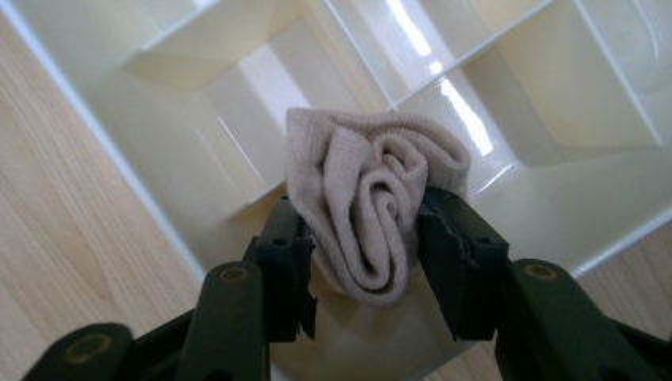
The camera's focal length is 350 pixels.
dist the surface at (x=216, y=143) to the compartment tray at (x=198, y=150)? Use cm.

2.5cm

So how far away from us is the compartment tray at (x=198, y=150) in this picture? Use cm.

12.8cm

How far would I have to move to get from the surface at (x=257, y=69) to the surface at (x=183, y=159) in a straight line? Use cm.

6.5cm

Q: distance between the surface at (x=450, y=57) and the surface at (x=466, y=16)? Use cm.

1.9cm

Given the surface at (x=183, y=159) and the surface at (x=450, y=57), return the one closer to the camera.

The surface at (x=183, y=159)

